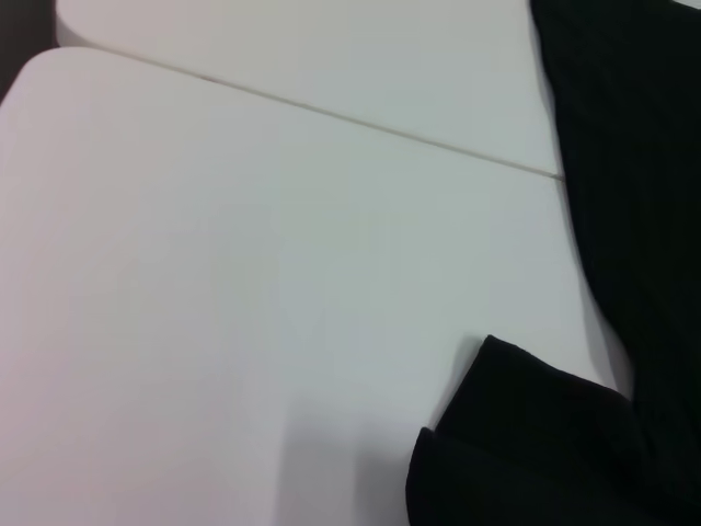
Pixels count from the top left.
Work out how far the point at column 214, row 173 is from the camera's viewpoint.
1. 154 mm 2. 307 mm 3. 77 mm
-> 2
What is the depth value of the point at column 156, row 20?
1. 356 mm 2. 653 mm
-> 1
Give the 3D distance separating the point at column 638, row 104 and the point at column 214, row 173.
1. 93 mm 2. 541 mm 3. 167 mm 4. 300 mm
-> 4
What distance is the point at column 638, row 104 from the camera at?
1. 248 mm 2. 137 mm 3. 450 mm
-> 3
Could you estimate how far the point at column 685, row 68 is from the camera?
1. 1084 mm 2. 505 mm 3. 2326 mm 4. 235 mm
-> 2
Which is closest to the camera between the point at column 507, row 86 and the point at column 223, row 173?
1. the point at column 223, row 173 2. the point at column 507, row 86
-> 1
